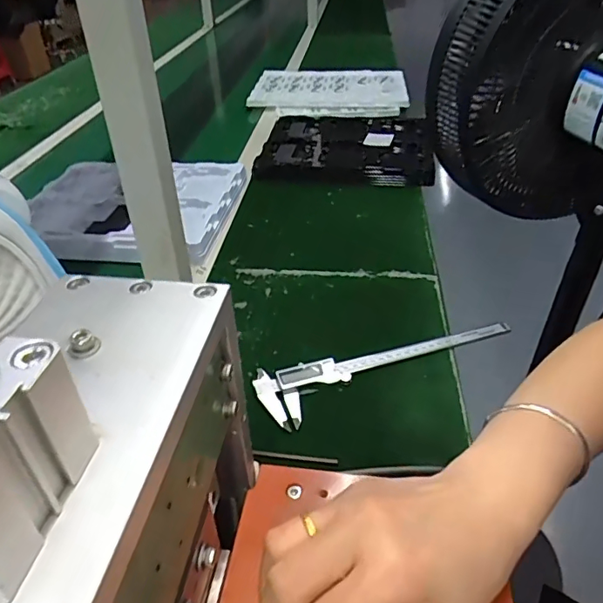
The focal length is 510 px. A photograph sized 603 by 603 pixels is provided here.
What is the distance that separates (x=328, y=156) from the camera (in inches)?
36.12

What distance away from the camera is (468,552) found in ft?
0.726

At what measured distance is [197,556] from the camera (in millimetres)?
233

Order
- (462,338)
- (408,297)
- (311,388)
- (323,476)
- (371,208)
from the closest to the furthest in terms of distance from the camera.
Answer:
(323,476) → (311,388) → (462,338) → (408,297) → (371,208)

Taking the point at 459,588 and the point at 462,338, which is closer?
the point at 459,588

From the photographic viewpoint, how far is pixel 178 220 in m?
0.546

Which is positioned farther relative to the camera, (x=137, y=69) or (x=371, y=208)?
(x=371, y=208)

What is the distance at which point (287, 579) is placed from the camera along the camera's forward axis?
0.687 ft

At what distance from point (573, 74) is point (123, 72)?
0.504 meters

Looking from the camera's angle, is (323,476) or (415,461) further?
(415,461)

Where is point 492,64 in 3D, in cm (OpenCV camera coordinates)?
(23.5, -29.1, 63.1)

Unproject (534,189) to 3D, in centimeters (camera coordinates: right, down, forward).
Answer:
(28.2, -13.6, 62.3)

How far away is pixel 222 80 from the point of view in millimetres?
2439

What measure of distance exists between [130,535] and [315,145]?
0.916 m

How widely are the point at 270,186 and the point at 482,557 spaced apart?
2.292 ft

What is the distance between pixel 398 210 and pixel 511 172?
24.5 cm

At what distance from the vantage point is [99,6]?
1.340 feet

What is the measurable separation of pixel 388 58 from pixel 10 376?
2.507m

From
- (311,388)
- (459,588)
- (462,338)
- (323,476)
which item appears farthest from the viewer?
(462,338)

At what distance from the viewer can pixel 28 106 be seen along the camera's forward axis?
1261 millimetres

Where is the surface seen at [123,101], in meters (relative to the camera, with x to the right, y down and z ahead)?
(-0.156, -0.175, 0.451)

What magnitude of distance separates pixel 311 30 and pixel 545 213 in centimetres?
196.4

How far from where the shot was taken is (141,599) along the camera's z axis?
165 millimetres
